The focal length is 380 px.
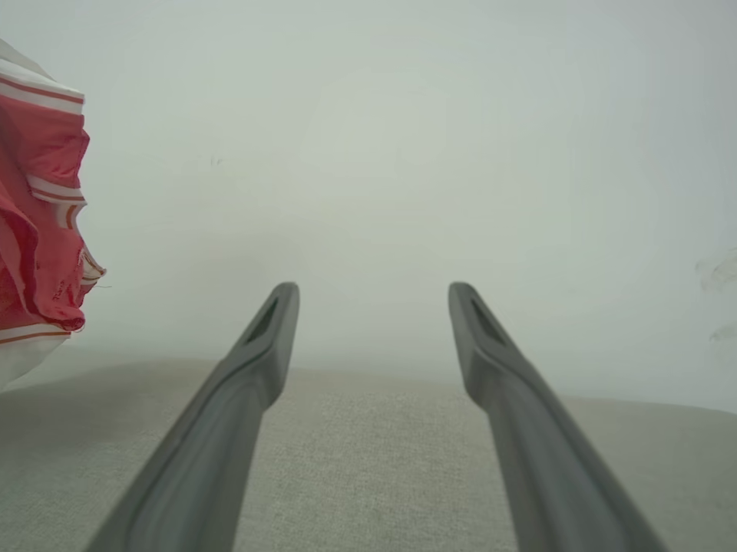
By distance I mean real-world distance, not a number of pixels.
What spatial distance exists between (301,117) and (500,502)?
1.714ft

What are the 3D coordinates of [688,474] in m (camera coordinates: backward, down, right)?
(-0.296, 0.163, 0.262)

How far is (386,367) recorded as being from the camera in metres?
0.628

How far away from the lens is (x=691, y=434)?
34.6 centimetres

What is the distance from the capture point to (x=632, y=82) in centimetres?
45.4

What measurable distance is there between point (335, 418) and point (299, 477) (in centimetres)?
7.9

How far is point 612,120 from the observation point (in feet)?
1.543

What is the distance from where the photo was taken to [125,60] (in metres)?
0.576

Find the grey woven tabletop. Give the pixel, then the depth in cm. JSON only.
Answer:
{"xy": [370, 475], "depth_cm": 29.5}

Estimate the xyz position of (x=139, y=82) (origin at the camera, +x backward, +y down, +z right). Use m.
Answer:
(-0.582, -0.308, -0.364)

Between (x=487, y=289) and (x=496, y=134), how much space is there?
0.718 feet

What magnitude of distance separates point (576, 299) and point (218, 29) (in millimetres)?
653

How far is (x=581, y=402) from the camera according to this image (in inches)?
15.84

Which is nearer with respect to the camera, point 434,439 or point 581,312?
point 434,439

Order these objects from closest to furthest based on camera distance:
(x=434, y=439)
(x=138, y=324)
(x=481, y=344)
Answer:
1. (x=481, y=344)
2. (x=434, y=439)
3. (x=138, y=324)

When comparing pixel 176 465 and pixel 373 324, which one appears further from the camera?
pixel 373 324

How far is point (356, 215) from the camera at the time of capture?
22.39 inches

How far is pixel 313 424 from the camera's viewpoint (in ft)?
1.176
